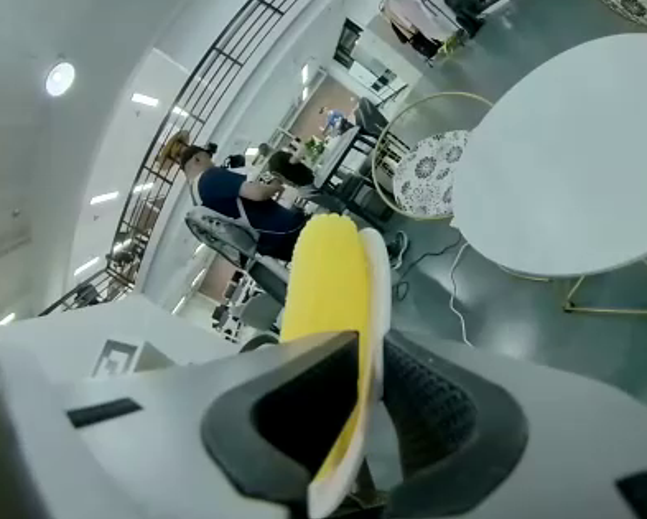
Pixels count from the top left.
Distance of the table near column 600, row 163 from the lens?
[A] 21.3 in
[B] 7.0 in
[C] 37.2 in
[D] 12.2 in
[B]
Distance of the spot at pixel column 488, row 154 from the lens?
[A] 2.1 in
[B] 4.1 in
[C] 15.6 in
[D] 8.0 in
[C]
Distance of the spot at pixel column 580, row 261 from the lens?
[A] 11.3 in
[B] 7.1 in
[B]
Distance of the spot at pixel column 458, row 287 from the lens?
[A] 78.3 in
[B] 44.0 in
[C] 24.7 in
[B]
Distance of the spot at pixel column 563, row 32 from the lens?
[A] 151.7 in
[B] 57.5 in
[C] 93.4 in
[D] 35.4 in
[D]
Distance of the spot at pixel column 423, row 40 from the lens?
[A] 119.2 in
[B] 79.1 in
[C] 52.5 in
[A]
